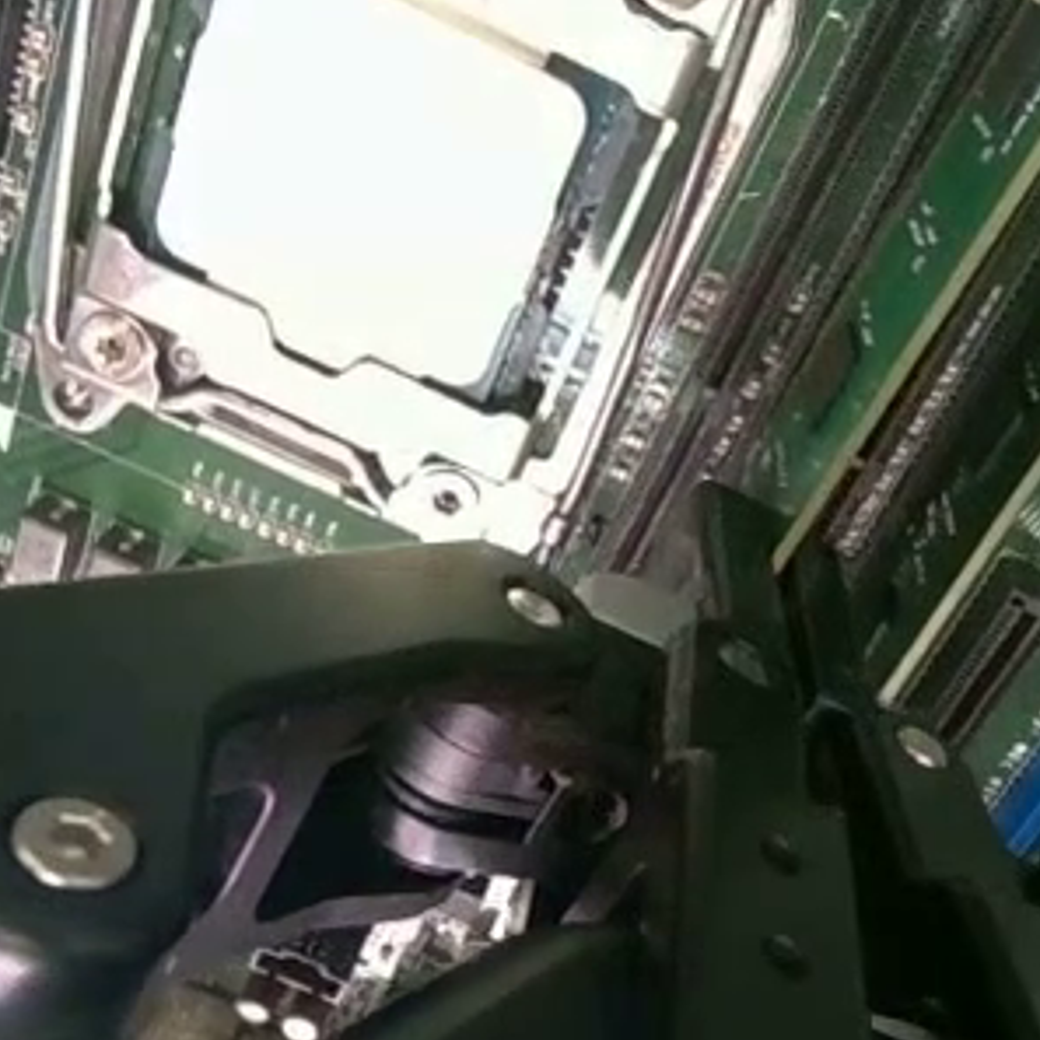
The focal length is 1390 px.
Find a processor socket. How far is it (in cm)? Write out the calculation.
Position in the image: (449, 75)
Endpoints: (128, 54), (716, 202)
Size in pixels = sqrt((716 - 128)^2 + (202 - 54)^2) = 606 px
Real size: about 6.9 cm
Depth = focal length * real size / size in pixels = 1390 * 6.9 / 606 = 15.8 cm
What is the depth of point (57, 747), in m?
0.076
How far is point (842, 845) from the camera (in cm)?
10.0
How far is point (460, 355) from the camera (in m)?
0.170
